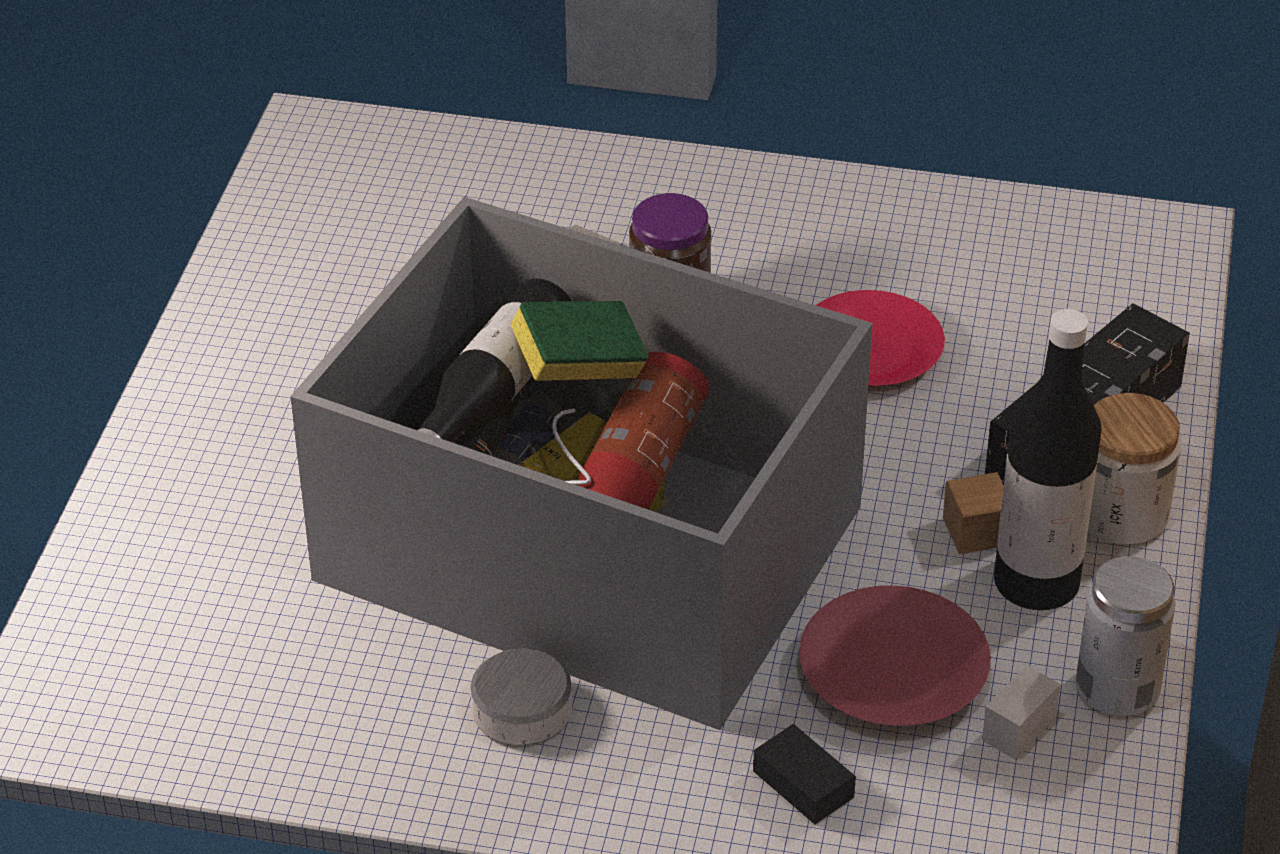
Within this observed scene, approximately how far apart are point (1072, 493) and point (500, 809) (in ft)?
1.800

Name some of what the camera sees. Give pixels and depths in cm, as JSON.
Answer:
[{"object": "jar", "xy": [1125, 636], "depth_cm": 238.4}, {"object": "plate", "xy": [895, 655], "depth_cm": 250.3}]

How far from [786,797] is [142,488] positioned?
0.687 m

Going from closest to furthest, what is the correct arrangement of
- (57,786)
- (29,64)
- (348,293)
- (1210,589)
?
(57,786) < (348,293) < (1210,589) < (29,64)

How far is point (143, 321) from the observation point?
4.175m

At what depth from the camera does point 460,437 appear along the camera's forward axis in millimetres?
2564

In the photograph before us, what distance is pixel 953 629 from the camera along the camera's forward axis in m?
2.513

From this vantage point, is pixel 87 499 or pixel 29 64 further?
pixel 29 64

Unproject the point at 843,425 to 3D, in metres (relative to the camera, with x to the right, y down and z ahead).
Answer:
(0.176, -0.001, 2.509)

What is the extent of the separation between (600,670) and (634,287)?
352 millimetres

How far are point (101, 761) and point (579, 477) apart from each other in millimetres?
472

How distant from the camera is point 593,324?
2.541 meters

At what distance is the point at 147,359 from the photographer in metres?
2.798

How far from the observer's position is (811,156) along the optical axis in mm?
4454

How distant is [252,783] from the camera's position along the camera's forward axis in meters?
2.406

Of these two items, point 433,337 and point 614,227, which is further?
point 614,227

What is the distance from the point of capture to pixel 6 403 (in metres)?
4.047

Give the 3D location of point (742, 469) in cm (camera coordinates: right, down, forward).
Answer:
(9.4, 3.9, 267.0)
